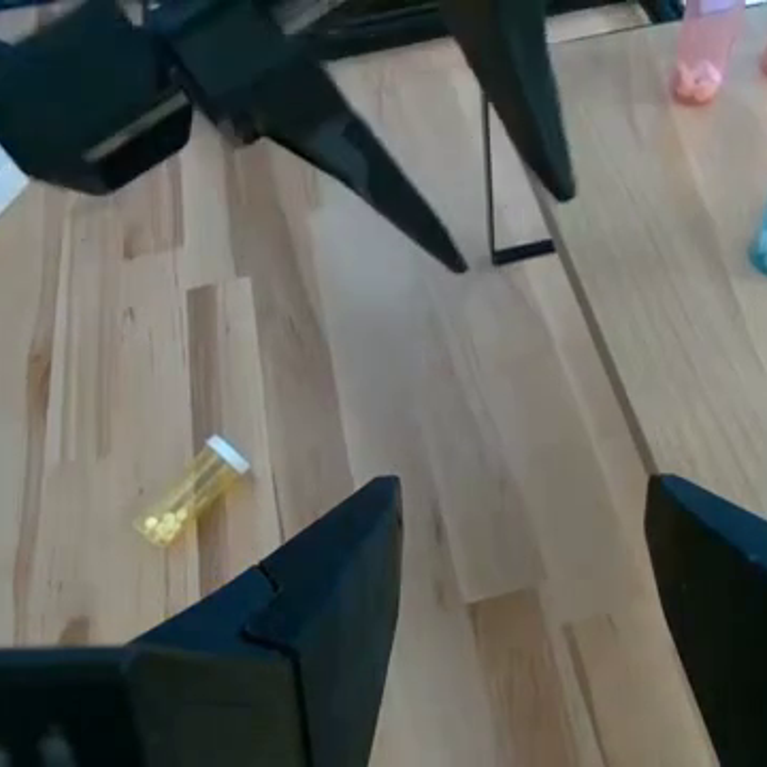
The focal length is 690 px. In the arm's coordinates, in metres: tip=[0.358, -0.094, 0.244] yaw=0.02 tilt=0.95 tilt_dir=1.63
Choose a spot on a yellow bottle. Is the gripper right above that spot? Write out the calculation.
Yellow bottle: at (216, 469)
Going straight down, the gripper lands at: (524, 727)
Error right in the image ~ -0.164 m
Error up in the image ~ 0.126 m
Image right, in the arm's axes = (cos(yaw), sin(yaw)) = (cos(0.02), sin(0.02)) = (1.000, 0.020)
Image up, in the arm's axes = (-sin(yaw), cos(yaw)) = (-0.020, 1.000)
Move = error right * image right + error up * image up = -0.164 * (1.000, 0.020) + 0.126 * (-0.020, 1.000) = (-0.167, 0.123) m
Goal = tip + move = (0.358, -0.094) + (-0.167, 0.123) = (0.191, 0.029) m
Length of the move = sqrt((-0.167)**2 + 0.123**2) = 0.207 m
Lined up (within 0.02 m)? 0.207 >= 0.02, so no
